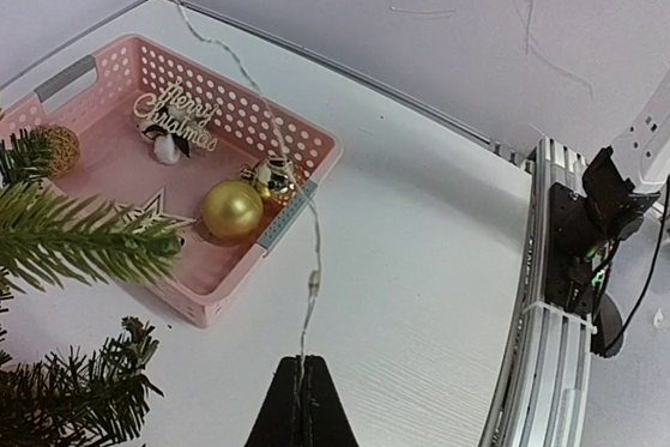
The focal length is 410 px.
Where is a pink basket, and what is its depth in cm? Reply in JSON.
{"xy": [118, 167], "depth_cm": 41.4}
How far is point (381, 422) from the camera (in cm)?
29.4
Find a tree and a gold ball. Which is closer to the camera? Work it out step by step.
Tree: pixel (8, 235), depth ≈ 9.2 cm
Gold ball: pixel (233, 206), depth ≈ 36.0 cm
Comparison: 9.2 < 36.0
Closer to the camera: tree
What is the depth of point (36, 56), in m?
0.520
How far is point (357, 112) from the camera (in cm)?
55.2
